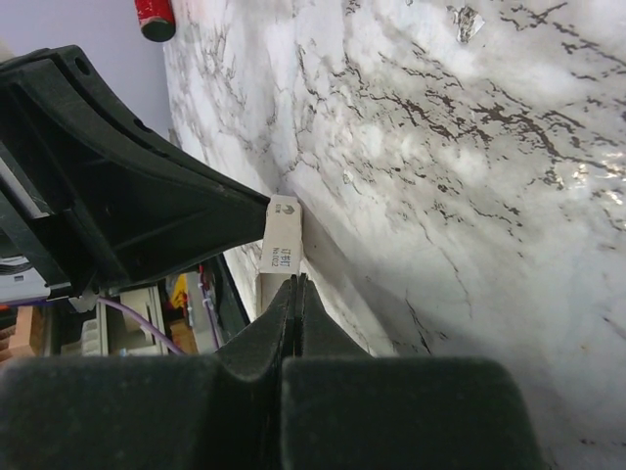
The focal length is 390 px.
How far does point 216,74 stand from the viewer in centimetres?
30.7

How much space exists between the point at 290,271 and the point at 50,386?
0.124 metres

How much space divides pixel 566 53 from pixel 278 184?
6.45 inches

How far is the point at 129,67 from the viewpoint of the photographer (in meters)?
0.616

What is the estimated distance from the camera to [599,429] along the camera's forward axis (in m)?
0.073

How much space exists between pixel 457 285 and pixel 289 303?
48mm

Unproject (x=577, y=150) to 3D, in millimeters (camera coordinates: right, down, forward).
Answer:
(47, -16, 68)

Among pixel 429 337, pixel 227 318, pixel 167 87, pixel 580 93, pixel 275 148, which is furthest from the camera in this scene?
pixel 167 87

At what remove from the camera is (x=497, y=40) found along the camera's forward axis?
0.258ft

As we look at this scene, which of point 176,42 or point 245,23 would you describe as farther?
point 176,42

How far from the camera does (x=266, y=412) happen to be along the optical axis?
5.2 cm

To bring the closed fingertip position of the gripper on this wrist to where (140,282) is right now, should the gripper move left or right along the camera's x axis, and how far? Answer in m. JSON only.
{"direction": "left", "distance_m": 0.079}

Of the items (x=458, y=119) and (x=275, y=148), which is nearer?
(x=458, y=119)

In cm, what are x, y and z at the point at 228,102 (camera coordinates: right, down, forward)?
(-6.5, -10.1, 28.6)

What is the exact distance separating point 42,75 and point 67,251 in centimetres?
7.0

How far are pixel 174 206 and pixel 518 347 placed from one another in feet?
0.489

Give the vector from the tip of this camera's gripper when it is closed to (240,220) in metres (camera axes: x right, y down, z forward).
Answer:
(-0.031, -0.028, 0.040)

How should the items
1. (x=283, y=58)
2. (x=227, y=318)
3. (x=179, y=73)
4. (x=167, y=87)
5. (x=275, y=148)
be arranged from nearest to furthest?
1. (x=283, y=58)
2. (x=275, y=148)
3. (x=227, y=318)
4. (x=179, y=73)
5. (x=167, y=87)

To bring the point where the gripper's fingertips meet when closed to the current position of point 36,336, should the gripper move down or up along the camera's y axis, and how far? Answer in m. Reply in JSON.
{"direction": "down", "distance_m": 0.554}

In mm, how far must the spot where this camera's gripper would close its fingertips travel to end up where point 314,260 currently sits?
40

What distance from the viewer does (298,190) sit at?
191mm

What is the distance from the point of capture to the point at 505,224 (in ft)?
0.278

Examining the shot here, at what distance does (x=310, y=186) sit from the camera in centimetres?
17.7

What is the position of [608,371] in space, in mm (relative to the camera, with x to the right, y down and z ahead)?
(54, 25, 70)

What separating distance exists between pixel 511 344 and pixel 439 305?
0.92 inches

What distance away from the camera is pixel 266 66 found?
20.2 cm

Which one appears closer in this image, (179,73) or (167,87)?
(179,73)
